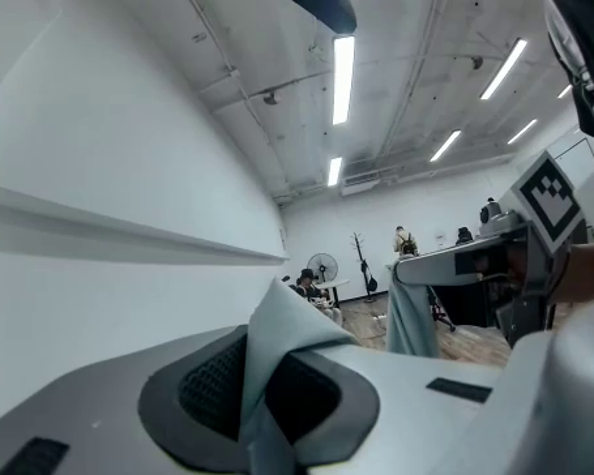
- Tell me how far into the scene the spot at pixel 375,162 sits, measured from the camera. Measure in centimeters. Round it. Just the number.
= 502
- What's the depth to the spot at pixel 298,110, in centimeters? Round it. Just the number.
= 262
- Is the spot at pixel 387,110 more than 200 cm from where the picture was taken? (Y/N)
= Y.
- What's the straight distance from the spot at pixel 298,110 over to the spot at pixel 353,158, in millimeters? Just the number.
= 2313
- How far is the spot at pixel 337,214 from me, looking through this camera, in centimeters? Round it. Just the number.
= 563
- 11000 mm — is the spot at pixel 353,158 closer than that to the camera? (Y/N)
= Y.
